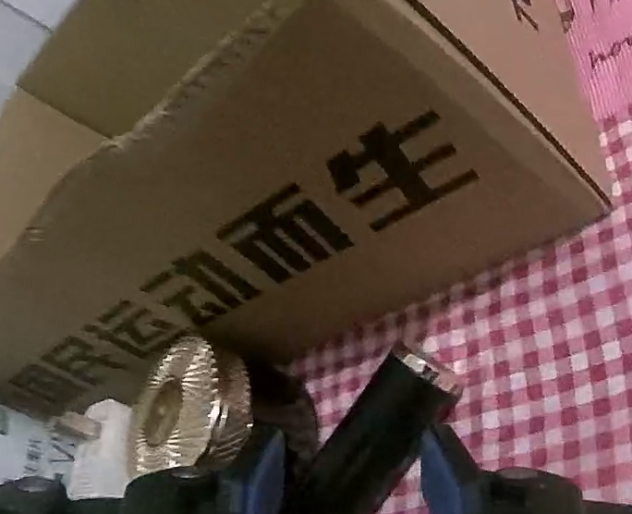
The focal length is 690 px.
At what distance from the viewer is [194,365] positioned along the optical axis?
223 mm

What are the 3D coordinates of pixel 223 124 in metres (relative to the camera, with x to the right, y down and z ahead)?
(-0.021, -0.030, 0.152)

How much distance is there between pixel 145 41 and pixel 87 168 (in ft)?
0.876

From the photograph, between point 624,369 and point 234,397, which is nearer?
point 624,369

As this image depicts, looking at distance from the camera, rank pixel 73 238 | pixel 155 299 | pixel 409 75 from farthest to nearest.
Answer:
pixel 155 299, pixel 73 238, pixel 409 75

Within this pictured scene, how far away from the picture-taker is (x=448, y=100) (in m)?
0.145

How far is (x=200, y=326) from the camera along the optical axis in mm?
238

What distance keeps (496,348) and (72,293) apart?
136mm

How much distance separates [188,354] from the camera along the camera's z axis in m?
0.228

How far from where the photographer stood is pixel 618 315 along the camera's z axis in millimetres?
166

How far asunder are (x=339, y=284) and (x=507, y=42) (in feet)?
0.290

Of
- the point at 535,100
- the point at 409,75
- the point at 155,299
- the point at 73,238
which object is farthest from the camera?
the point at 155,299

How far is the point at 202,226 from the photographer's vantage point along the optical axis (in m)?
0.186

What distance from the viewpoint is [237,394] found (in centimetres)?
21.6

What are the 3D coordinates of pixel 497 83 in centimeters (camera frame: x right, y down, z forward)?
(4.0, -3.9, 14.8)

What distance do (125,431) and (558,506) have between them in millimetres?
200

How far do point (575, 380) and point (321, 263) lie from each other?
0.260ft

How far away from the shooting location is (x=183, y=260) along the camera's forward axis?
0.201m

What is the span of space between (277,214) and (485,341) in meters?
0.070

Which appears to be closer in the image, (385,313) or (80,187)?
(80,187)

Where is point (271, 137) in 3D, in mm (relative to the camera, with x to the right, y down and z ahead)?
(-10, -27, 156)

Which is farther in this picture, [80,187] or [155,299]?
[155,299]

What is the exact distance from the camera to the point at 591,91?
0.204 m
